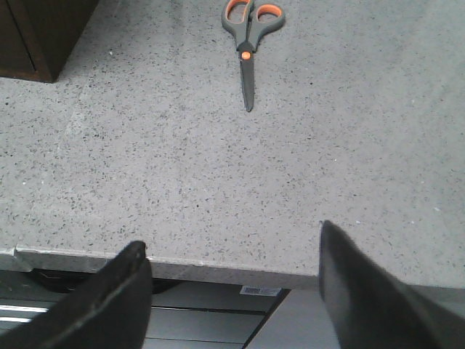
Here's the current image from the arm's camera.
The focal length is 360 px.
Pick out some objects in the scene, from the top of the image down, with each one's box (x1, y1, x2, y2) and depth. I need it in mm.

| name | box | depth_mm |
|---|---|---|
| gray and orange scissors | [222, 0, 285, 112] | 430 |
| dark brown wooden box | [0, 0, 98, 82] | 316 |

